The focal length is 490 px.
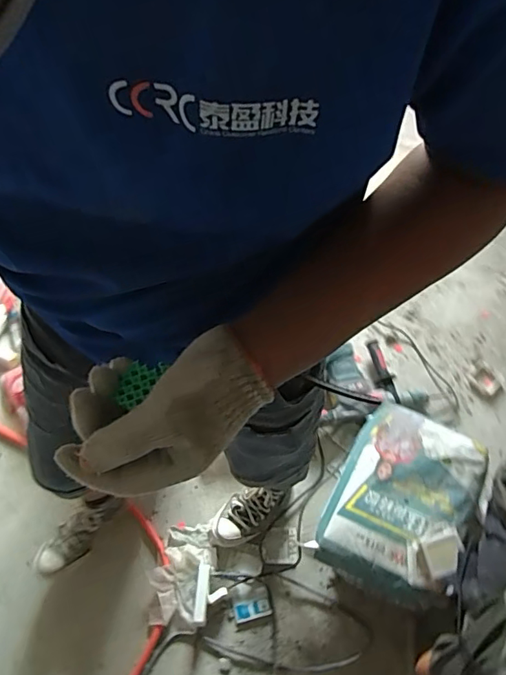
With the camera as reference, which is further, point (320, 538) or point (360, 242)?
point (320, 538)

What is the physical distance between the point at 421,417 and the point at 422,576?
0.39 metres

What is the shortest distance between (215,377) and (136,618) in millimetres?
1068

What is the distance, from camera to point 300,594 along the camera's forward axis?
115.8 centimetres

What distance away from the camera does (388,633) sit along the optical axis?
1098mm

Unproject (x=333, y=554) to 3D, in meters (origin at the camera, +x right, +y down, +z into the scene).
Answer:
(0.181, 0.485, 1.052)

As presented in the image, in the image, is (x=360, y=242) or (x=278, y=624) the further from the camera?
(x=278, y=624)

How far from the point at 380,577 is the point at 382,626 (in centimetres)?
18.6

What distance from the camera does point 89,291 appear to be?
0.36 metres

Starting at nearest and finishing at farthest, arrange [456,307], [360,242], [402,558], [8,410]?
[360,242] → [402,558] → [8,410] → [456,307]

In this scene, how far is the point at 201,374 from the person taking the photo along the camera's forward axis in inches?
12.05

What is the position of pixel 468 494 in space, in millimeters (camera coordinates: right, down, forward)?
(509, 371, 1113)

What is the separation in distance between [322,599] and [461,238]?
1082mm

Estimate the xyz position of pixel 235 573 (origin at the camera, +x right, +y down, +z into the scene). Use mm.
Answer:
(-43, 584, 1168)

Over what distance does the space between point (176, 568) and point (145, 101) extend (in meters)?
1.18

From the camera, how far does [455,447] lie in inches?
45.68

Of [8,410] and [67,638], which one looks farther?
[8,410]

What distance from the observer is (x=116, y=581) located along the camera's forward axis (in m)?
1.16

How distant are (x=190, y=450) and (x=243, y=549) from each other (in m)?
1.01

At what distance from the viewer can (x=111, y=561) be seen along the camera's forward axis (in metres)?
1.18

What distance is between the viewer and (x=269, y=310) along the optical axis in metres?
0.35

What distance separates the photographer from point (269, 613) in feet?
3.72

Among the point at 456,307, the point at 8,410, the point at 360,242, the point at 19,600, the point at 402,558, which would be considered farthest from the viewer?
the point at 456,307
